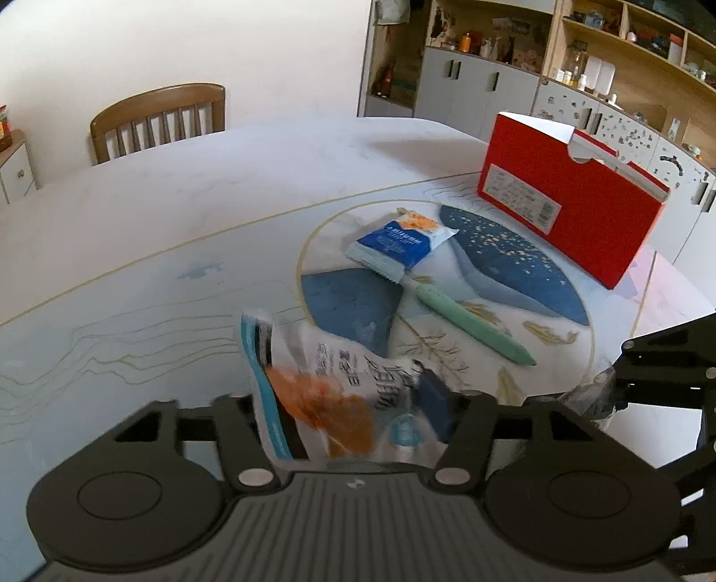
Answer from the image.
From where this photo was taken, how far away is the green pen at 474,324?
Answer:
20.7 cm
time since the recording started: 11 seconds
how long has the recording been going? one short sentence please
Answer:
the recording has been going for 11 seconds.
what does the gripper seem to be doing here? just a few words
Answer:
picking up or moving a packet
Let me know the depth of the white snack pouch at 322,384.
Answer:
13.4 cm
Calculate the distance from the round table at 178,215 to the green pen at 474,324.
Answer:
26.5 cm
The wooden chair at 158,104 further away than the red box at 568,201?
Answer:
yes
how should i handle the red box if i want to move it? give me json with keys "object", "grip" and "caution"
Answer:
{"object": "red box", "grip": "hold it gently by two opposite sides", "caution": "the top looks open, so keep it upright and don't squeeze hard"}
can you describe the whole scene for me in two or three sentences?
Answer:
a black gripper is at a pale table printed with blue shapes and gold leaf patterns, with a white and orange printed packet at its jaws. a blue and orange packet, a green-handled item and an open red box are also on the table. behind it there's a wooden chair, a plain wall and white cabinets with cluttered shelves.
